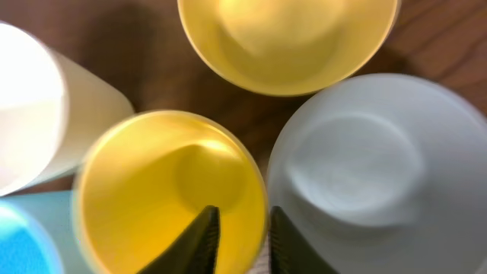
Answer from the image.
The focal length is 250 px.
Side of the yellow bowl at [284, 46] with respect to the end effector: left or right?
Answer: right
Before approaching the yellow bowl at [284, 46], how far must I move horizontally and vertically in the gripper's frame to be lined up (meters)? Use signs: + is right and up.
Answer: [0.031, 0.056]
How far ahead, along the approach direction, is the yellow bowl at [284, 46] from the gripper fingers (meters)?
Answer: 0.115
